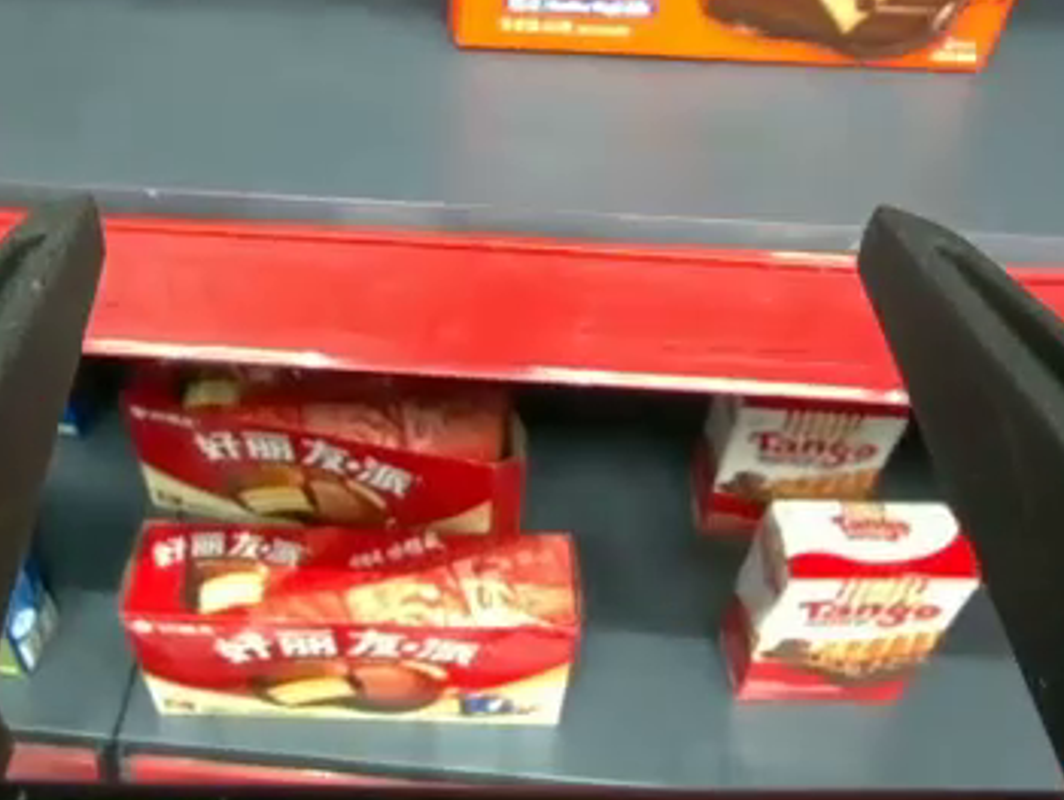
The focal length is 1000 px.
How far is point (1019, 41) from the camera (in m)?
0.34
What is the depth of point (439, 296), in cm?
27.1
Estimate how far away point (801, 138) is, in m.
0.30
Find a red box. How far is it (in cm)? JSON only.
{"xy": [290, 622], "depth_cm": 50.8}
